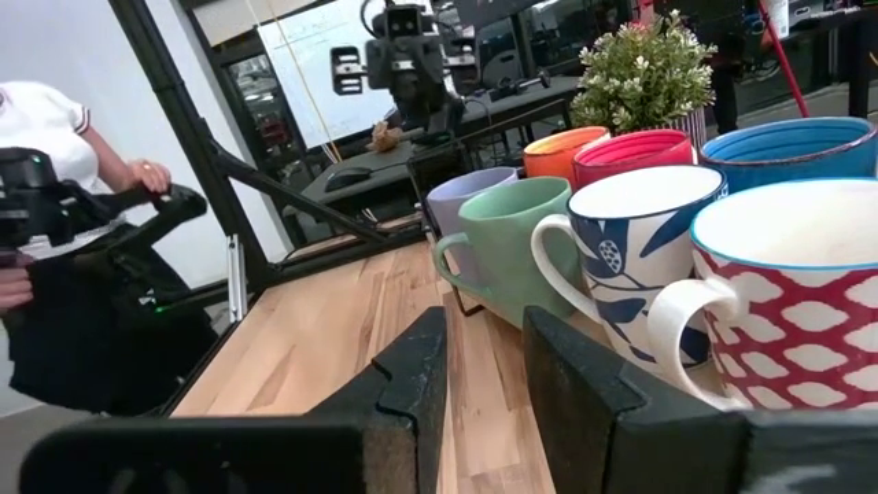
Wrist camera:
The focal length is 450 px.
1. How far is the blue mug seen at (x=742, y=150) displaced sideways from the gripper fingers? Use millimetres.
186 mm to the right
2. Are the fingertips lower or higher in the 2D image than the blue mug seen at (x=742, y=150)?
lower
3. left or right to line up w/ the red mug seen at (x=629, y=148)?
right
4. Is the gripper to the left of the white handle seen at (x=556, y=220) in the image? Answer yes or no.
yes
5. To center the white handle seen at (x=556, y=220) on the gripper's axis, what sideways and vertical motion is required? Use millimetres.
59 mm to the right; 26 mm down
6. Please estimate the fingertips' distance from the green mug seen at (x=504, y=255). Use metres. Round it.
0.22 m
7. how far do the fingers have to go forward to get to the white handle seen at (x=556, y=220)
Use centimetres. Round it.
17 cm
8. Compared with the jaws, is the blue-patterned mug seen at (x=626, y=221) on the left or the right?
right
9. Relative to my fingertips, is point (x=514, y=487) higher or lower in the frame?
lower
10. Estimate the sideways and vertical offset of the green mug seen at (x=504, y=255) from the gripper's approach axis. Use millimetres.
32 mm to the right; 63 mm down
